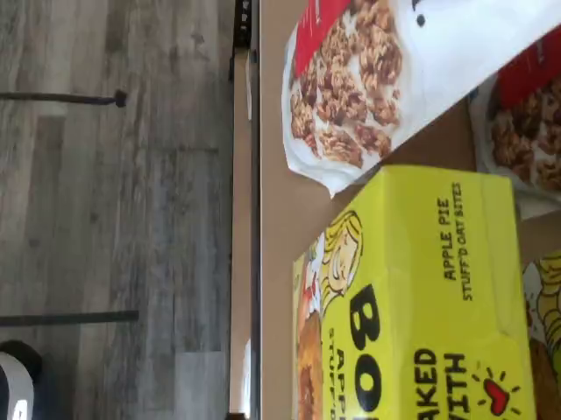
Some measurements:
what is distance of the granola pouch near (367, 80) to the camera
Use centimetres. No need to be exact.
Relative to the camera, the granola pouch near (367, 80) sits at a depth of 25 cm.
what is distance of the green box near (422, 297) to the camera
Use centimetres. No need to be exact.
Relative to the camera, the green box near (422, 297) sits at a depth of 17 cm.
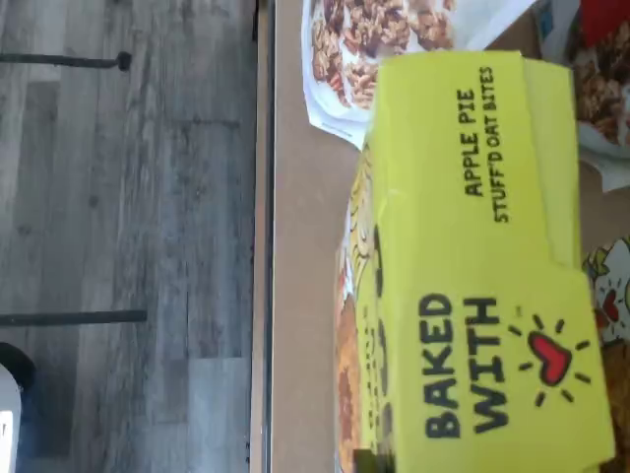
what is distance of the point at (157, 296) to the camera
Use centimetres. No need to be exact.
Relative to the camera, the point at (157, 296) sits at a depth of 99 cm.
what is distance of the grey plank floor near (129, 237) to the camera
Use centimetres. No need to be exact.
Relative to the camera, the grey plank floor near (129, 237) sits at a depth of 101 cm.
